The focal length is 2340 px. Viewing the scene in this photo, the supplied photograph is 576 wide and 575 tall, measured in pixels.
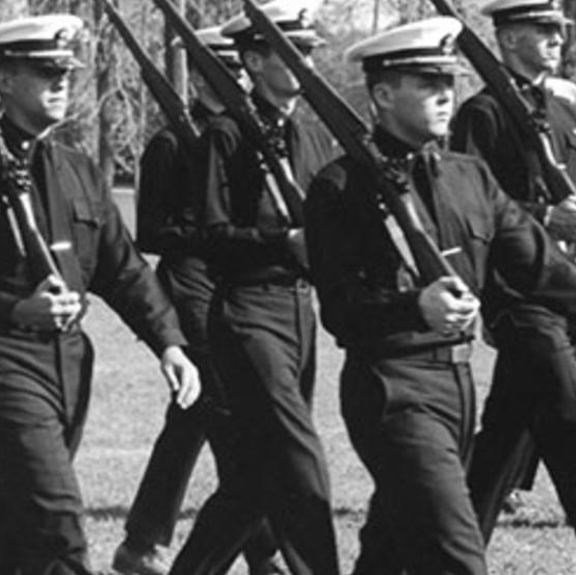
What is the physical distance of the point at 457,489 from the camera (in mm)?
6002

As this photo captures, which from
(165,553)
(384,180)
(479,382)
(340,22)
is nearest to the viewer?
(384,180)

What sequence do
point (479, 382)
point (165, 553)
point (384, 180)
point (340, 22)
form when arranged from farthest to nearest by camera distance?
point (340, 22)
point (479, 382)
point (165, 553)
point (384, 180)

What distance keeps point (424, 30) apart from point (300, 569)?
1949 mm

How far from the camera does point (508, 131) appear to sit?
28.4ft

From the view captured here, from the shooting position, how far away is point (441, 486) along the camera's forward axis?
5961mm

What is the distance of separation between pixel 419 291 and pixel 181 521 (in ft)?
17.5

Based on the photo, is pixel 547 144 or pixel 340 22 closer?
pixel 547 144

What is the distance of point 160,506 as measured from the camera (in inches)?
371

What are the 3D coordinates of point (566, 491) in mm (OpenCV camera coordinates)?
(968, 710, 8176)

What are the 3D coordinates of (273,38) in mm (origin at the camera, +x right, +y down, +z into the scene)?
(-44, -766, 7235)

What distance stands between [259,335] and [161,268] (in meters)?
1.18

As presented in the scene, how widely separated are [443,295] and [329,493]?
1.71m

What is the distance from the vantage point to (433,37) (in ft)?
20.1

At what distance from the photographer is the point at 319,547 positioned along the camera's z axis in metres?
7.30

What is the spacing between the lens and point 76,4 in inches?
1891

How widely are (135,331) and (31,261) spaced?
0.57 m

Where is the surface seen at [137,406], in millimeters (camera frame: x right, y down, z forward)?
(-1063, 839, 16500)

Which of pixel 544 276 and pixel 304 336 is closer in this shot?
pixel 544 276

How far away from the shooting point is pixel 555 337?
8212 millimetres

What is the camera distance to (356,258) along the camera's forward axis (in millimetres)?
6120

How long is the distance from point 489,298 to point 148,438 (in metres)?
6.59
